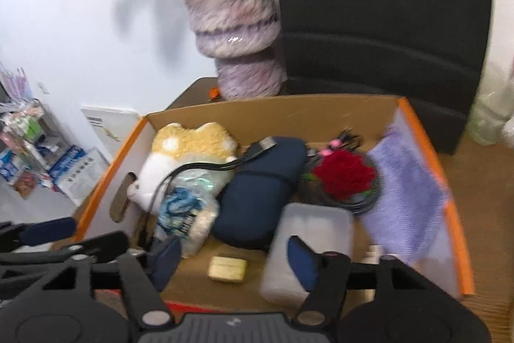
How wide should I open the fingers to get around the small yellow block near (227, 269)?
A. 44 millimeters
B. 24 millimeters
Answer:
B
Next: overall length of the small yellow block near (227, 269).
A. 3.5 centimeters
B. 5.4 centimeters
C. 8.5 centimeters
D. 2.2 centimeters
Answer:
A
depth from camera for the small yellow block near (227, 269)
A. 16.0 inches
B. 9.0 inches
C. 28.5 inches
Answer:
B
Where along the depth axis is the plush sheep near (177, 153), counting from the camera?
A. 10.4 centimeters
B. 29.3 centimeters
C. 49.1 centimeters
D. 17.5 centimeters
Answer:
B
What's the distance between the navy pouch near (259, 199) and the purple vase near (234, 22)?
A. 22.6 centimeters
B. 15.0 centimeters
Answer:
A
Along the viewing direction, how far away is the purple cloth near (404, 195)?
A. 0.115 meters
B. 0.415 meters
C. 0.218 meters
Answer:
C
